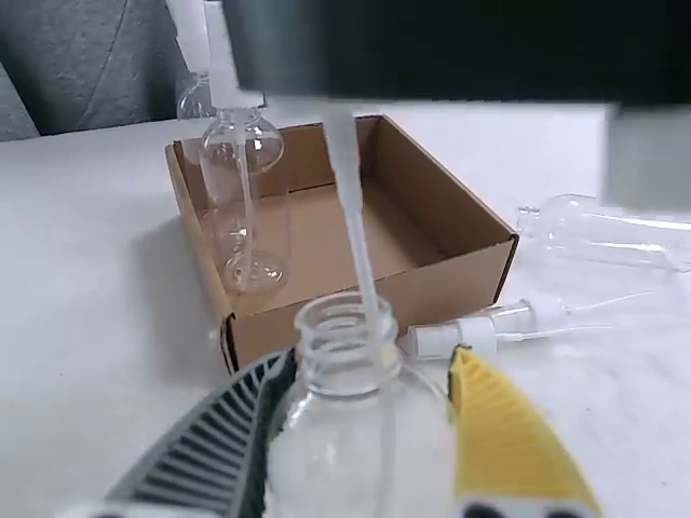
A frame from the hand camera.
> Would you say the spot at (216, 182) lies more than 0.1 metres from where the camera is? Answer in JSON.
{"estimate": true}
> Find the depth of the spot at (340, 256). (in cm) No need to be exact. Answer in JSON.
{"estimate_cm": 31}
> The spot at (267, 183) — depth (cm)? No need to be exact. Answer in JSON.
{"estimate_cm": 35}
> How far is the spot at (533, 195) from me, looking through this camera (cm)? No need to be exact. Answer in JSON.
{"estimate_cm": 37}
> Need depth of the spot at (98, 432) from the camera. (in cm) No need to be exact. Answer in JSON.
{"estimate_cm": 22}
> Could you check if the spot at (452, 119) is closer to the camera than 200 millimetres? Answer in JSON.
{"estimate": false}
